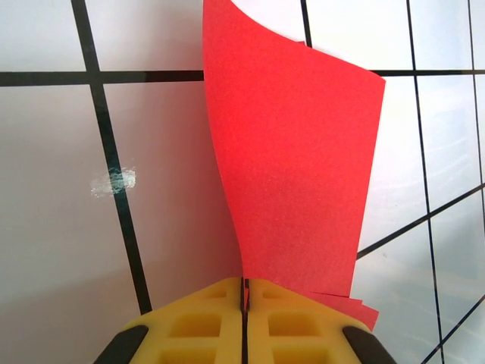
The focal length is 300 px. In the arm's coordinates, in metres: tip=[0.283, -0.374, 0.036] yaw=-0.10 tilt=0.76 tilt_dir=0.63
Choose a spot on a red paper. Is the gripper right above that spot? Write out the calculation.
Red paper: pixel (295, 111)
Going straight down, the gripper lands at: (204, 273)
Offset right in the image ≈ 0.044 m
Offset up in the image ≈ 0.068 m
Image right, in the arm's axes = (cos(yaw), sin(yaw)) = (cos(-0.10), sin(-0.10)) = (0.995, -0.100)
Image up, in the arm's axes = (-sin(yaw), cos(yaw)) = (0.100, 0.995)
Move = offset right * image right + offset up * image up = 0.044 * (0.995, -0.100) + 0.068 * (0.100, 0.995) = (0.051, 0.063) m
New position = tip + move = (0.283, -0.374) + (0.051, 0.063) = (0.334, -0.311) m
Distance to move = sqrt(0.051^2 + 0.063^2) = 0.081 m
Lined up (within 0.02 m)? 0.081 >= 0.02, so no
